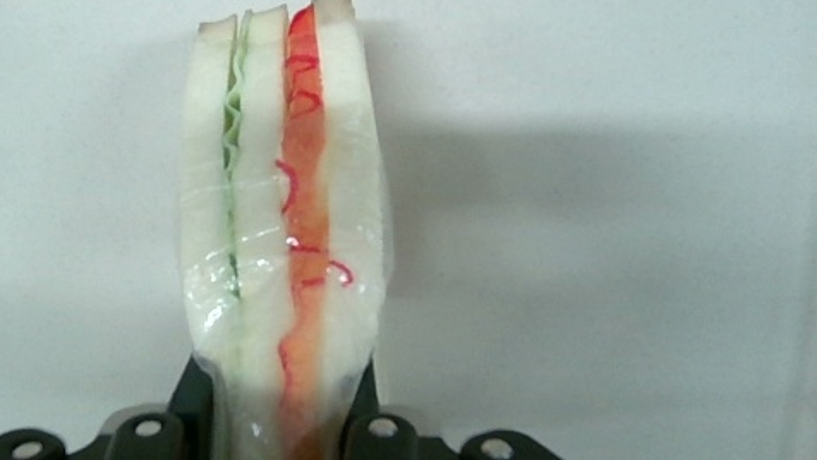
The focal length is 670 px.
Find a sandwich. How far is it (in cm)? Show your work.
Location: (280, 256)
Opposite edges: (183, 281), (387, 275)
Size in the image = √((387 − 183)² + (281 − 275)²) = 204 px
True size ≈ 4.7 cm
Distance = focal length × true size ÷ size in the image = 670 × 4.7 ÷ 204 = 15.4 cm
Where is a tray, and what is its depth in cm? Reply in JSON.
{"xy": [606, 172], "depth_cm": 24.1}
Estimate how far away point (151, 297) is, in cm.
26.1
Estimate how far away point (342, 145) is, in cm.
15.7
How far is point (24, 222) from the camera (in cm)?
25.6
